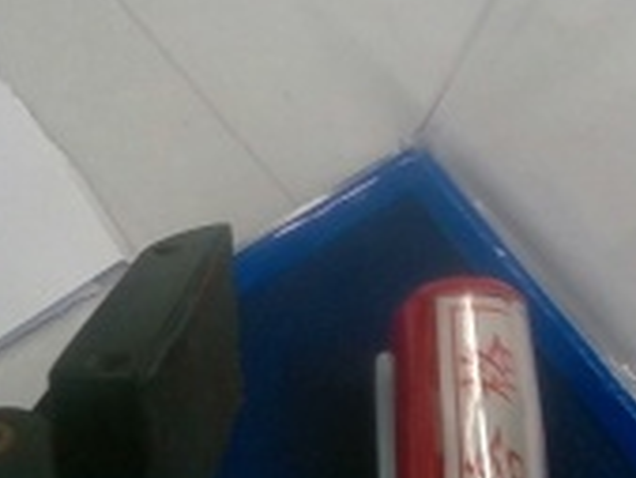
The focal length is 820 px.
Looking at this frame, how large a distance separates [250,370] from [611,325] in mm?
80

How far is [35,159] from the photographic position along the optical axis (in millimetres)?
200

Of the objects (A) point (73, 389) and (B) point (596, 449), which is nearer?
(A) point (73, 389)

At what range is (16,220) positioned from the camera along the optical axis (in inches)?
7.60

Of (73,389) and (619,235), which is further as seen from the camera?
(619,235)

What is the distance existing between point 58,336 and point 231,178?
0.05 m

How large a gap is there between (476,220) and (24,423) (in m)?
0.12

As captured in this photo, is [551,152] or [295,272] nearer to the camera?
[295,272]

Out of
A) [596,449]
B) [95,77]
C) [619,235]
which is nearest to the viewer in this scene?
[596,449]

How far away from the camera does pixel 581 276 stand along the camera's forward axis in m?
0.18

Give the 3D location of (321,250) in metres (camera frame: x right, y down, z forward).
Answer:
(0.001, 0.002, 0.171)

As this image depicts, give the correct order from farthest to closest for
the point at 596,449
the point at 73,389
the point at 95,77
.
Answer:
the point at 95,77
the point at 596,449
the point at 73,389

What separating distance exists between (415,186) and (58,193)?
84 millimetres

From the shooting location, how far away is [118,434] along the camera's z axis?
0.07 meters

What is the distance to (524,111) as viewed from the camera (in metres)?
0.20

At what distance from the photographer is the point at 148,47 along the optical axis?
216mm

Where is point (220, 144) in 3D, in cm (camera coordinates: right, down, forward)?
(-2.3, -2.3, 20.2)

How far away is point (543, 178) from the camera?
0.19 meters

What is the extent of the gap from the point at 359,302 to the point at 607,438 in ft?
0.18

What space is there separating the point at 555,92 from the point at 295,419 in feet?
0.35

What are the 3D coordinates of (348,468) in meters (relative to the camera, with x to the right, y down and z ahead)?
(0.006, 0.043, 0.153)

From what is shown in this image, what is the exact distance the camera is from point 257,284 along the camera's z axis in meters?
0.17

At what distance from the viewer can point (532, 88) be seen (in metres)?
0.20
